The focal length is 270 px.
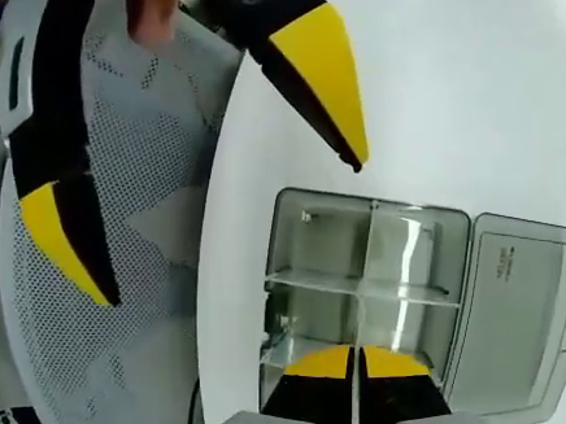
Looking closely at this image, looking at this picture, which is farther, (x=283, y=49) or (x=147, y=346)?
(x=147, y=346)

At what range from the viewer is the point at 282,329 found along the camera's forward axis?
0.577ft

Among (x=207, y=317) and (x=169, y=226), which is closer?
(x=207, y=317)

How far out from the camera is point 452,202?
0.569 ft

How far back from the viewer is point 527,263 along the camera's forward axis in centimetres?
12.6

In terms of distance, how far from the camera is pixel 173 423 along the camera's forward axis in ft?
0.67

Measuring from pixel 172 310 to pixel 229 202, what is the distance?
0.12 metres

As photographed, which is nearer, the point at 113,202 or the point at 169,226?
the point at 113,202

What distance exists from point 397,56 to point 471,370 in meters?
0.26

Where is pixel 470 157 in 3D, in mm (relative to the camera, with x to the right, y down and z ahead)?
(141, -45, 171)

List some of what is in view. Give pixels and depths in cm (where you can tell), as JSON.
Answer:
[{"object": "mesh-backed office chair", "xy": [130, 247]}, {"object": "open compartment box", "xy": [312, 298], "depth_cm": 19.3}]

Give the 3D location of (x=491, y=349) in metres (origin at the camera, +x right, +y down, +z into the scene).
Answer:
(0.137, 0.096, 0.129)

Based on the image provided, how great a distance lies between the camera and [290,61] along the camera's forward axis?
0.233ft

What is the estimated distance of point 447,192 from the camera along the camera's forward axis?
175 millimetres

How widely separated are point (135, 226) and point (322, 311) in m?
0.18

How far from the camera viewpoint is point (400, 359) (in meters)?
0.08

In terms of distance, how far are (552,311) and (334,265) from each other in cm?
17.8

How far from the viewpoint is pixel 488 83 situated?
17.1cm
